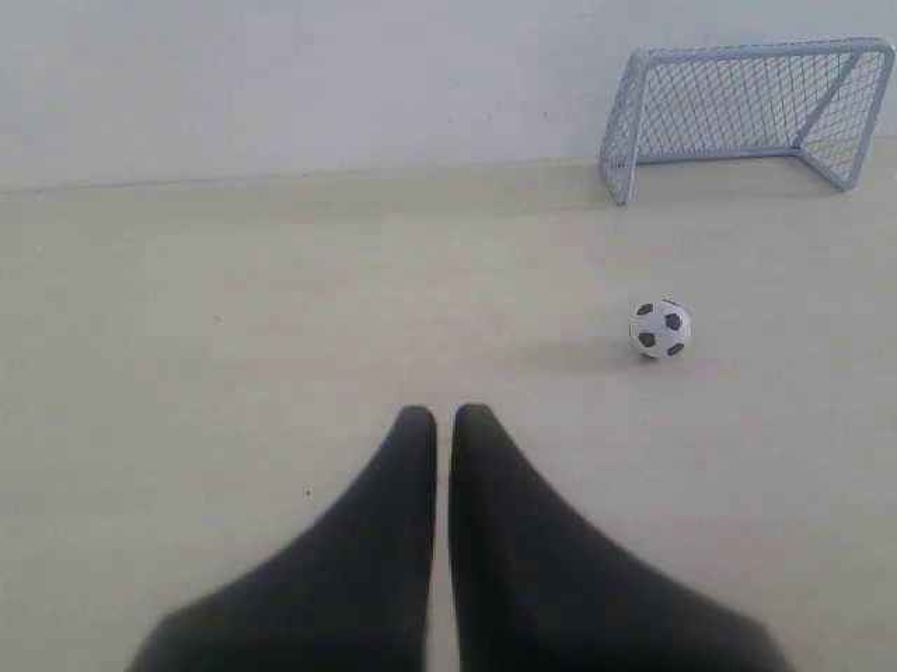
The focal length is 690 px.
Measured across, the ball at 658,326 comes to 34mm.
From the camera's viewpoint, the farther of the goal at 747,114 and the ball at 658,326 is the goal.
